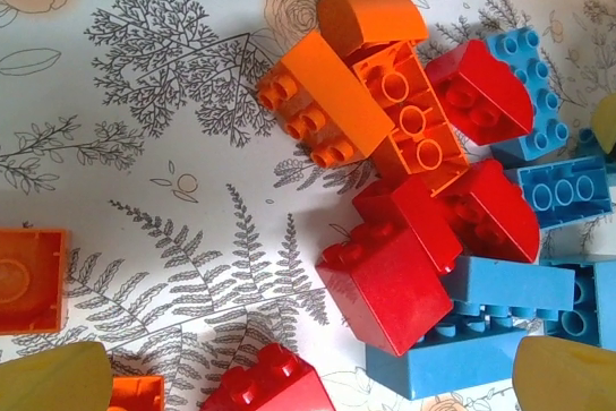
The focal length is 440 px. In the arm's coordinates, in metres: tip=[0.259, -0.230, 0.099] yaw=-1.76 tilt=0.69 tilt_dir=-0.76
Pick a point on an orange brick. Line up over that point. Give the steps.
Orange brick: pixel (0, 279)
Where the gripper would land: (221, 310)
Offset right in the image ≈ -0.070 m
Offset up in the image ≈ 0.015 m
Image right, in the arm's axes = (cos(yaw), sin(yaw)) = (cos(-1.76), sin(-1.76)) = (-0.188, -0.982)
Image up, in the arm's axes = (-sin(yaw), cos(yaw)) = (0.982, -0.188)
Move = offset right × image right + offset up × image up = -0.070 × (-0.188, -0.982) + 0.015 × (0.982, -0.188) = (0.028, 0.066) m
Goal = tip + move = (0.259, -0.230) + (0.028, 0.066) = (0.287, -0.164) m
Distance to move = √(0.028² + 0.066²) = 0.072 m
Lined up before moving (within 0.02 m)? 0.072 ≥ 0.02, so no
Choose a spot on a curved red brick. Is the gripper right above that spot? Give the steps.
Curved red brick: pixel (261, 407)
Where the gripper would land: (221, 310)
Offset right in the image ≈ 0.006 m
Offset up in the image ≈ -0.027 m
Image right, in the arm's axes = (cos(yaw), sin(yaw)) = (cos(-1.76), sin(-1.76)) = (-0.188, -0.982)
Image up, in the arm's axes = (-sin(yaw), cos(yaw)) = (0.982, -0.188)
Move = offset right × image right + offset up × image up = 0.006 × (-0.188, -0.982) + (-0.027) × (0.982, -0.188) = (-0.028, -0.001) m
Goal = tip + move = (0.259, -0.230) + (-0.028, -0.001) = (0.231, -0.231) m
Distance to move = √((-0.028)² + (-0.001)²) = 0.028 m
Lined up (within 0.02 m)? 0.028 ≥ 0.02, so no
